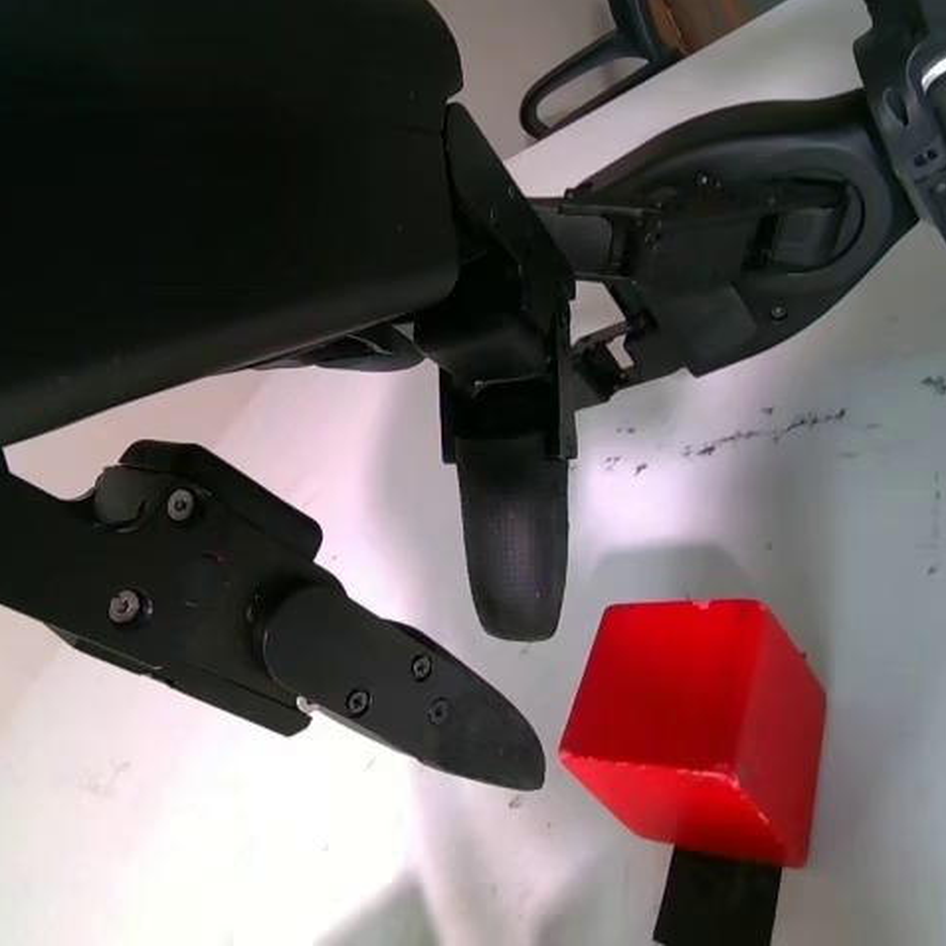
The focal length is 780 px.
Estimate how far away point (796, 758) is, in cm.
19.4
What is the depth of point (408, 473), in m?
0.401
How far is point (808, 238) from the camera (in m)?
0.204
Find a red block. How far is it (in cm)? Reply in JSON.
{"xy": [699, 729], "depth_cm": 17.8}
